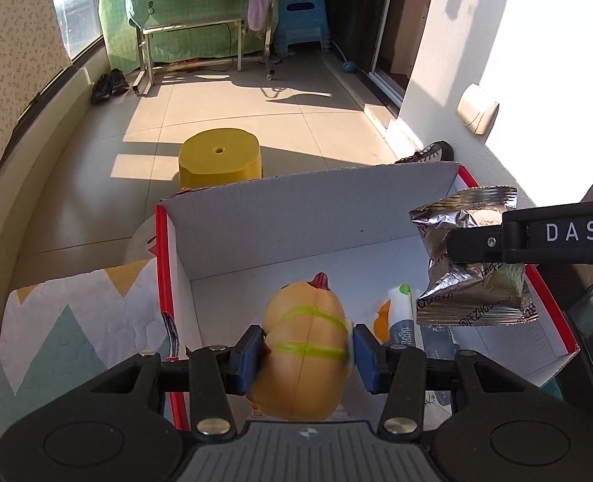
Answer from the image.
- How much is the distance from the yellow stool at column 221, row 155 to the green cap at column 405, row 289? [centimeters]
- 60.9 centimetres
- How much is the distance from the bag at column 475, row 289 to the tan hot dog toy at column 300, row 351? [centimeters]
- 10.5 centimetres
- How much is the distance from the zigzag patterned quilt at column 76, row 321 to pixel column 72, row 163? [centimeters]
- 109.2 centimetres
